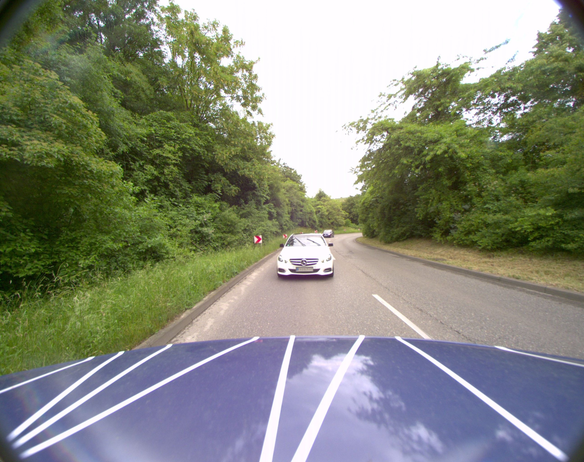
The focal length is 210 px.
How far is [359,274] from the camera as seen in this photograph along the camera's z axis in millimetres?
7653

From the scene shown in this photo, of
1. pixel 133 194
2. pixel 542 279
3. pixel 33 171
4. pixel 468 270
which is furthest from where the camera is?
pixel 468 270

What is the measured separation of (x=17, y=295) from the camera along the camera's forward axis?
11.9 feet

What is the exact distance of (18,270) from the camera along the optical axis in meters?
3.20

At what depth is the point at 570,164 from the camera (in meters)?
5.12

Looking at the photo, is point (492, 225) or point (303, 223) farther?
point (303, 223)

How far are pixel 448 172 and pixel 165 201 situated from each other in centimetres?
1335

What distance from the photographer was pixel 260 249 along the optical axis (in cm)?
1169

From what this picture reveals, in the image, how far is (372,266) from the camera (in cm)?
917

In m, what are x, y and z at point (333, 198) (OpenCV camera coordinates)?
(12.38, -10.75, 63.09)

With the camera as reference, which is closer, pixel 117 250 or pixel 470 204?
pixel 117 250

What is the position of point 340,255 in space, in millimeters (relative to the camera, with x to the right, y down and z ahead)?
(3105, 1424, 13536)

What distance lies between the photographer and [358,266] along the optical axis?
9.22 m

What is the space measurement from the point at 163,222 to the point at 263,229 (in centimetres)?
629

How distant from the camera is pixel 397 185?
56.3ft

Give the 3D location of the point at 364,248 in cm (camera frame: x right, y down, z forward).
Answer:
(617, 130, 1772)

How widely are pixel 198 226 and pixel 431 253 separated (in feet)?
39.3

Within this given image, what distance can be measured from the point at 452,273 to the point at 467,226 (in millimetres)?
3516

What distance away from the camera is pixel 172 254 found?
6353mm

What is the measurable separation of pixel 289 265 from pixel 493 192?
9435mm

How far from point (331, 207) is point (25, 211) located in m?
63.4

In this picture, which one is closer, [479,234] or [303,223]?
[479,234]

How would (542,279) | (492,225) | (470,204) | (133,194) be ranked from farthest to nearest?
(470,204) > (492,225) > (542,279) > (133,194)
